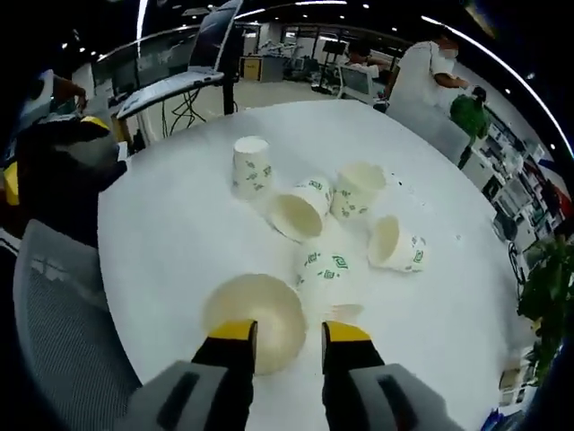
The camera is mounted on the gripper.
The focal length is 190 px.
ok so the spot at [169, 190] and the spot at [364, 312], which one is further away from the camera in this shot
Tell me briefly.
The spot at [169, 190] is more distant.
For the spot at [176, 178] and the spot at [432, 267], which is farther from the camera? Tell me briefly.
I'd go with the spot at [176, 178].
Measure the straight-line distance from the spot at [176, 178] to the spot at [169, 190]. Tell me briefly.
35 mm or so.
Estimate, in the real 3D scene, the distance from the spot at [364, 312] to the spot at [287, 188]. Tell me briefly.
Around 231 mm, point to point.
